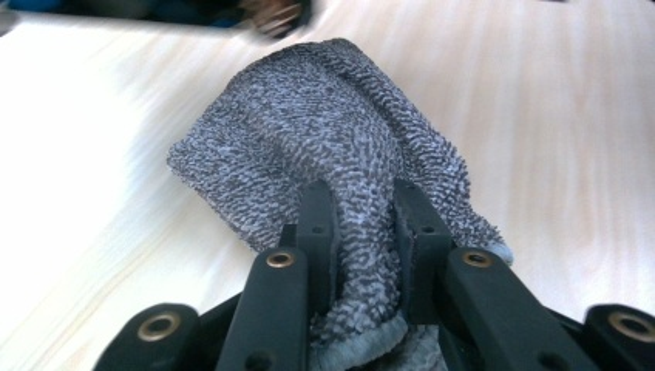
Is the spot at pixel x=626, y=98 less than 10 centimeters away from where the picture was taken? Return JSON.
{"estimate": false}
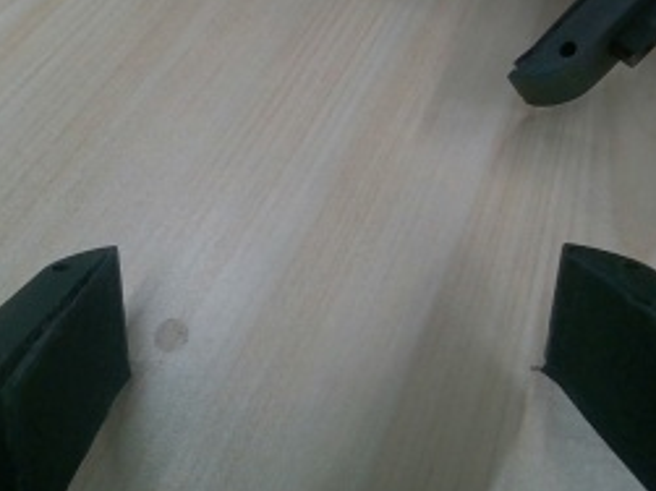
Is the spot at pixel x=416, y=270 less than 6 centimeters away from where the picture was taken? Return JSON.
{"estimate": false}
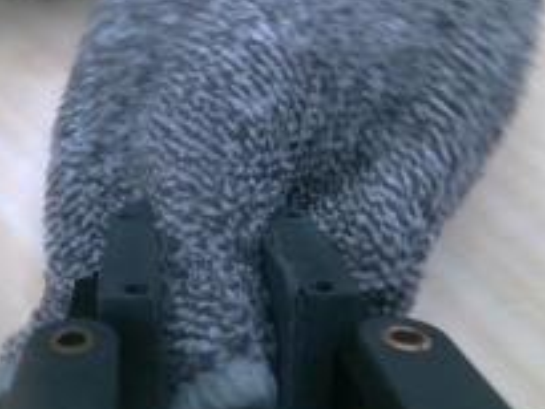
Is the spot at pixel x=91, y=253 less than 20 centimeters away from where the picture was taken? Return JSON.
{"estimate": true}
